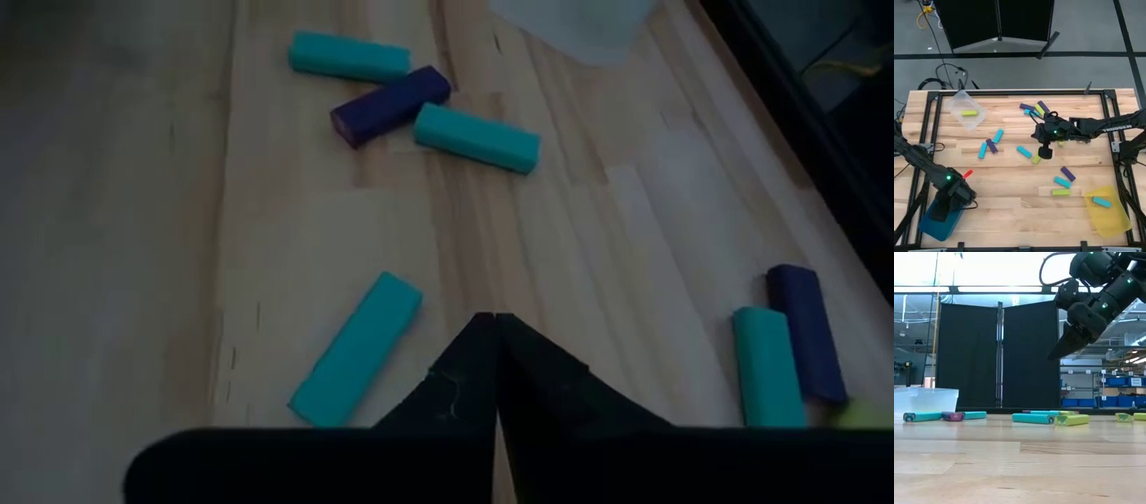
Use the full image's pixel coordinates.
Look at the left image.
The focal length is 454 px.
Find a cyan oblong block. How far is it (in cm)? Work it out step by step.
Pixel: (355, 347)
Edges: (335, 338), (382, 369)
Apparent size = √((382 - 335)² + (369 - 338)²) = 56 px
True size ≈ 2.5 cm
Distance = focal length × true size / apparent size = 454 × 2.5 / 56 = 20.3 cm
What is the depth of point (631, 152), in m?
0.303
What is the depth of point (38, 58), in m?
0.273
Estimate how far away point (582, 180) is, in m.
0.286
